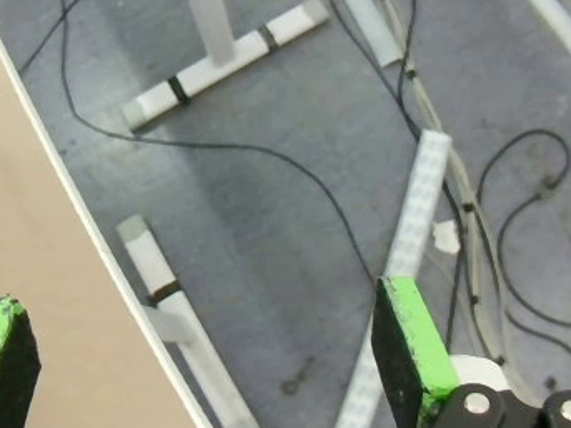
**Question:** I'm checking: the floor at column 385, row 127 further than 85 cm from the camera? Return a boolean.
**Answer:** True

